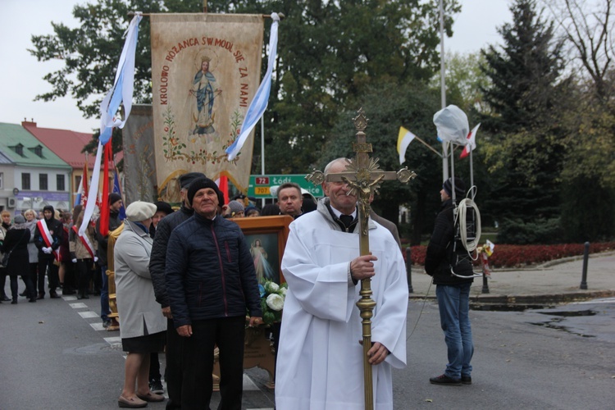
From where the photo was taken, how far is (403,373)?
8242mm

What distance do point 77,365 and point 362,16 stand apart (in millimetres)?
33096

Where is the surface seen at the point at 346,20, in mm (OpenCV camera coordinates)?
(2002, -9464, 39938)

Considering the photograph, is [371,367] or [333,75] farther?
[333,75]

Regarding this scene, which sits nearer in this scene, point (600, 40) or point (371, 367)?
point (371, 367)

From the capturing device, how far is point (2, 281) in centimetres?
1670

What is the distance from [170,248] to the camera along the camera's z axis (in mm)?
5512

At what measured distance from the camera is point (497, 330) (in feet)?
36.7

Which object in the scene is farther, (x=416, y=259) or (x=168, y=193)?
(x=416, y=259)

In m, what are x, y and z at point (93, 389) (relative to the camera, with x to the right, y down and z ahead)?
(-2.10, 1.81, 7.62)

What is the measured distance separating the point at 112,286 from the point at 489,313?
6278 millimetres

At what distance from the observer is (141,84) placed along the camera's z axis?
41.1m

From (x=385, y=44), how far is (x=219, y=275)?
3604 cm

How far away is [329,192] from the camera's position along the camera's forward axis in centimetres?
426

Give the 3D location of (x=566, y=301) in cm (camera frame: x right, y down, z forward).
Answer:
(503, 187, 1511)

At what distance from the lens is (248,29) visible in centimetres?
1073

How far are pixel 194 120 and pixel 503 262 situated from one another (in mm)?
14511

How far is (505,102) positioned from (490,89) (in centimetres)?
105

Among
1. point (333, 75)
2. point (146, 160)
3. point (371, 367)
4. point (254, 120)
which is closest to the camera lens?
point (371, 367)

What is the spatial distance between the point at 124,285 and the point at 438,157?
2976 centimetres

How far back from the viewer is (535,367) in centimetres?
851

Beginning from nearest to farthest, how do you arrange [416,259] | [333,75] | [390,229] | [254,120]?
[390,229] < [254,120] < [416,259] < [333,75]

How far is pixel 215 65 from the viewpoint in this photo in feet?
34.8
